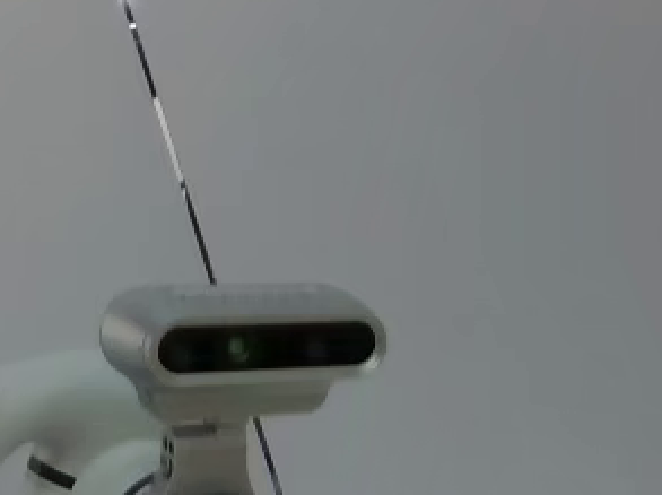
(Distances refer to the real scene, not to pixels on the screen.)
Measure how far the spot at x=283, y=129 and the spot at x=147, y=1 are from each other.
They're about 11.4 centimetres apart.
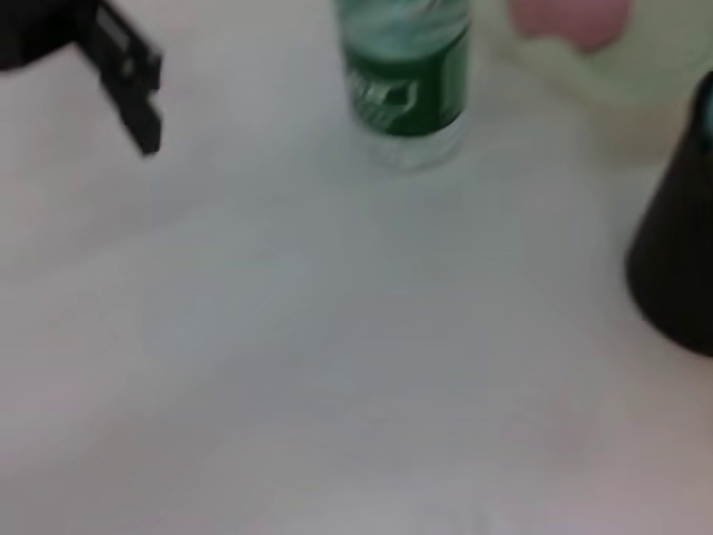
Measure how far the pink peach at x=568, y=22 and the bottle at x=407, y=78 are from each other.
They're about 11.6 centimetres apart.
